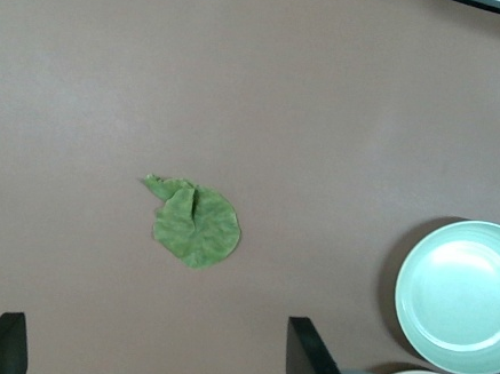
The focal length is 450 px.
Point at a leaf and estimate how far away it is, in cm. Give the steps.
Position in the image: (196, 225)
Opposite edges: (144, 180), (230, 252)
Apparent size = √((230 − 144)² + (252 − 180)²) = 112 px
True size ≈ 15.0 cm
Depth = focal length × true size ÷ apparent size = 450 × 15.0 ÷ 112 = 60.3 cm
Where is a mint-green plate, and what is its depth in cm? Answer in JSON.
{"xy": [473, 280], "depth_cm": 57.7}
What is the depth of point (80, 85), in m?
0.608
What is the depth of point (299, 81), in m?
0.599
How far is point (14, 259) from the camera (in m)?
0.607
